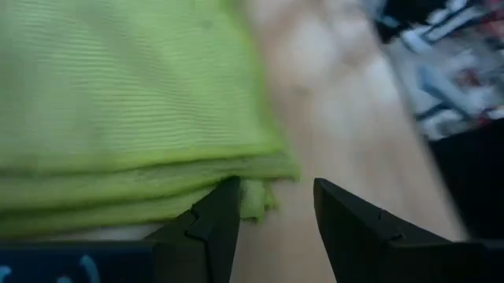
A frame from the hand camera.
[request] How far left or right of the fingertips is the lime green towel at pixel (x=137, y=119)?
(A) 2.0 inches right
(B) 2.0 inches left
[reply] B
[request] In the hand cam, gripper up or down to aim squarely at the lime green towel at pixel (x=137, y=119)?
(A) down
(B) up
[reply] B
